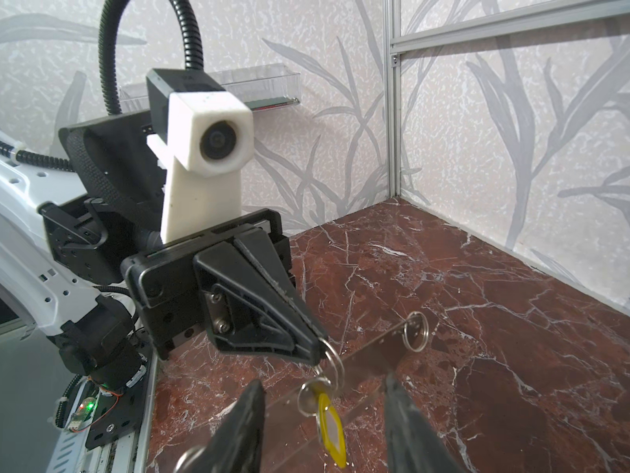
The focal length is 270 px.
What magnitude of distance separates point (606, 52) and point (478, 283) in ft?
1.205

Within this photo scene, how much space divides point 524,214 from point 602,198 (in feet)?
0.412

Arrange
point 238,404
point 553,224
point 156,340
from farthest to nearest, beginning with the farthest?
point 553,224 > point 156,340 > point 238,404

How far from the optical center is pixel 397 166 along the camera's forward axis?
85.7cm

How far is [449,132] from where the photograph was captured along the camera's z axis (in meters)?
0.648

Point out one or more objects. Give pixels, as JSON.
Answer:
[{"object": "keyring", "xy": [334, 363]}, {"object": "keys", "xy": [333, 438]}]

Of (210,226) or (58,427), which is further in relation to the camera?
(58,427)

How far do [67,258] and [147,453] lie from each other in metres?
0.290

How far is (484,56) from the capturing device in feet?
1.703

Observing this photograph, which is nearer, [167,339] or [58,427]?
[167,339]

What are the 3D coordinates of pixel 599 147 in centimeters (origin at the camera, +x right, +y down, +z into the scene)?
(44.3, -13.0, 40.3)

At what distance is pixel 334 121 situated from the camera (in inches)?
29.72

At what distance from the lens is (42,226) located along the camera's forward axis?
0.770 feet

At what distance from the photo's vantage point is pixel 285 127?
71.4 cm

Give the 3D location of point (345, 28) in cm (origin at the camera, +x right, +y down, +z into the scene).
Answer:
(7.7, -48.8, 66.9)

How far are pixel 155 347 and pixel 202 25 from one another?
25.49 inches

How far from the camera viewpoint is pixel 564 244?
48.6cm

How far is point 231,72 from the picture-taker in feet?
2.033
